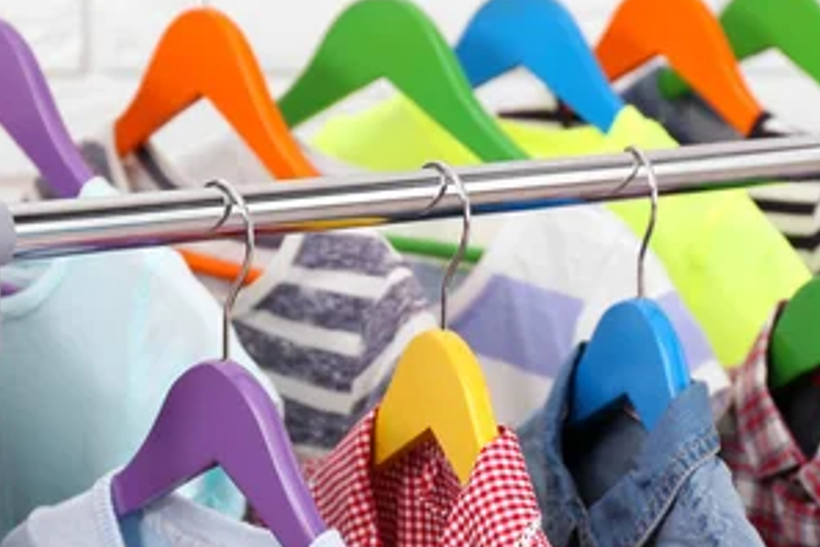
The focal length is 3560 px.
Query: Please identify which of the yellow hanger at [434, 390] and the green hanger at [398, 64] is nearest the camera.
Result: the yellow hanger
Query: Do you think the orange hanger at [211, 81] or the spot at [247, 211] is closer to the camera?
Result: the spot at [247, 211]
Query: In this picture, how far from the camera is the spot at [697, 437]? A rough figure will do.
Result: 1.6 meters
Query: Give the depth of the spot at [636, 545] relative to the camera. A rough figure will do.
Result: 1.6 meters
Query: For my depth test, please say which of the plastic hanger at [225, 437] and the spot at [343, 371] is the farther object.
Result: the spot at [343, 371]
